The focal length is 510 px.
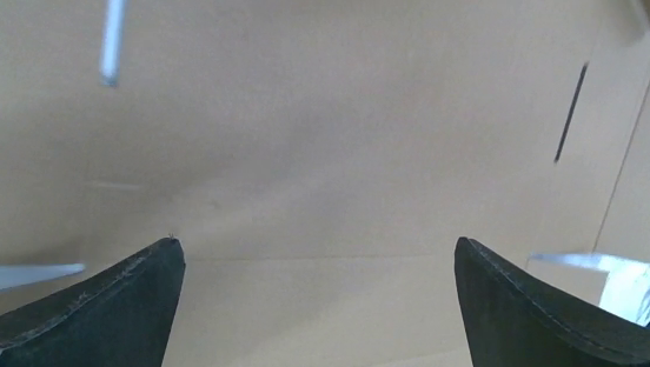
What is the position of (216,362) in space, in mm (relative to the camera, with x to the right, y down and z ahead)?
(-45, 74, 211)

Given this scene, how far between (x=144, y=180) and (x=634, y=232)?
38.3cm

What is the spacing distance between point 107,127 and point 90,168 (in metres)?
0.015

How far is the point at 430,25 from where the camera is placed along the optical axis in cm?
24.2

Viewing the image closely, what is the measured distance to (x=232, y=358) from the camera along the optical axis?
215 millimetres

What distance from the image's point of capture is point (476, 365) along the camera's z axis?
0.125 metres

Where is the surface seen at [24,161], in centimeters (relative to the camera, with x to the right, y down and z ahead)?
(-9.3, -0.7, 15.9)

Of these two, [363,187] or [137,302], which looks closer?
[137,302]

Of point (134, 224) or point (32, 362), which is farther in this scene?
point (134, 224)

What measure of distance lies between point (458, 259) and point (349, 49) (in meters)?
0.113

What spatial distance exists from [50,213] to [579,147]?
31.4 cm

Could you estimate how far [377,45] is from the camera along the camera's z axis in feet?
0.743

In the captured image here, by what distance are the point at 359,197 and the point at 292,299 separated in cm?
5.5

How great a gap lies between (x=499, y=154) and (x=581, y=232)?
122mm

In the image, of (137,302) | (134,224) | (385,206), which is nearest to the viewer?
(137,302)

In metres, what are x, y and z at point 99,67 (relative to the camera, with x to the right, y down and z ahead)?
(-0.073, -0.037, 0.166)

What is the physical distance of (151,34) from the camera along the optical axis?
0.173 metres

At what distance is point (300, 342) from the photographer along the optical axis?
0.234 m

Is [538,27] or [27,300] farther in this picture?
[538,27]

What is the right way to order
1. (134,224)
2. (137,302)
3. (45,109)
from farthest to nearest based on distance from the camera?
(134,224) > (45,109) > (137,302)

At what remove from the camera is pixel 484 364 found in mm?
118

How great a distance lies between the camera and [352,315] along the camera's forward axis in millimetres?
249

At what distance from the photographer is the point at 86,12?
161mm
